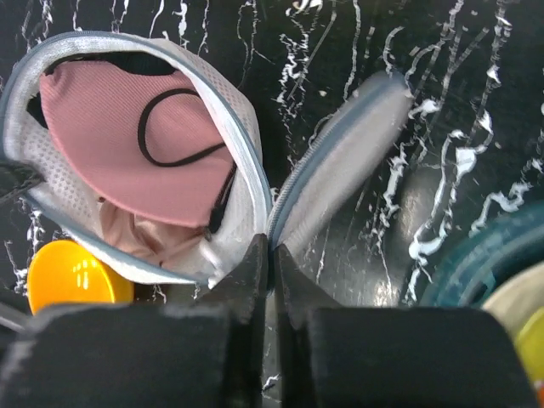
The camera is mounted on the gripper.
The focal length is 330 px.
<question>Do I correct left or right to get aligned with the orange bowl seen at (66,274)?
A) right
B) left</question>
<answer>B</answer>
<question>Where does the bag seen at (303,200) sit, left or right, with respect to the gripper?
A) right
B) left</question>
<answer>A</answer>
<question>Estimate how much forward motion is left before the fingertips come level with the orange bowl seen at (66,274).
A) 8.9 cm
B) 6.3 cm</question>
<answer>A</answer>
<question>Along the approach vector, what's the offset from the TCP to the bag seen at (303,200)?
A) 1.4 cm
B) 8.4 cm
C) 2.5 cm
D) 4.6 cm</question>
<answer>A</answer>
